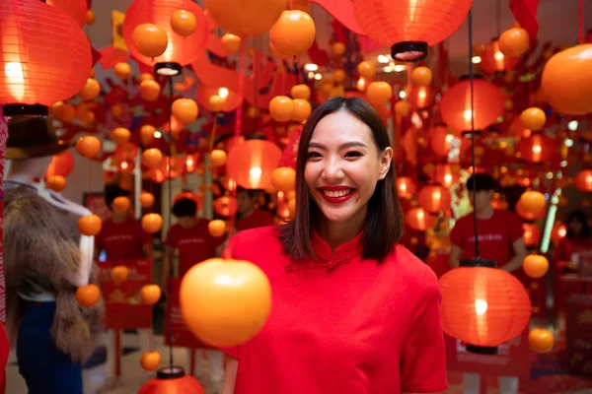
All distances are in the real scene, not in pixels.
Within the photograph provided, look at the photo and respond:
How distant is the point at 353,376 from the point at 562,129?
457cm

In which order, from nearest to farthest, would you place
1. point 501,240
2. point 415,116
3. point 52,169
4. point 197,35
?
point 197,35 → point 52,169 → point 501,240 → point 415,116

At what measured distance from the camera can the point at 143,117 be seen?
4.49 m

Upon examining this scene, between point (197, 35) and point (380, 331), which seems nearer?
point (380, 331)

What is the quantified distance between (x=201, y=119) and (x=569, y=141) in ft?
15.8

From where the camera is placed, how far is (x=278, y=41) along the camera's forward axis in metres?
1.12

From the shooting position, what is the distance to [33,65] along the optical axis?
1371 mm

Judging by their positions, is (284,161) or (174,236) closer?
(284,161)

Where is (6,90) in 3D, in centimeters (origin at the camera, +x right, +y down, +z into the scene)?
(-70, -26, 139)

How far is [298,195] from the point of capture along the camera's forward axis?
52.1 inches

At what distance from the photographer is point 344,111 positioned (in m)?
1.24

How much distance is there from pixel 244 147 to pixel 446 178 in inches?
96.0

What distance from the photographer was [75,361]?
92.0 inches

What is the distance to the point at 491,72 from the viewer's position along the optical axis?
3.60m

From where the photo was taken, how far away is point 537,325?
6.02 m

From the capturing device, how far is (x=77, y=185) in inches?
314

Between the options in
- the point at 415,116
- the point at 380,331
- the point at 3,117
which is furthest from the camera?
the point at 415,116

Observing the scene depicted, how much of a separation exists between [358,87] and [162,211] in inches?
247

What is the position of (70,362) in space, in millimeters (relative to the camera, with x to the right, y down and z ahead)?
(-922, 680, 2338)

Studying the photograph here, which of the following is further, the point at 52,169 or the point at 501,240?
the point at 501,240

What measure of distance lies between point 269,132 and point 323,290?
7.65 feet

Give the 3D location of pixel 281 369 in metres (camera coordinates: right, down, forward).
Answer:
(-0.03, 0.37, 1.21)

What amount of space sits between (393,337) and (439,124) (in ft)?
8.97
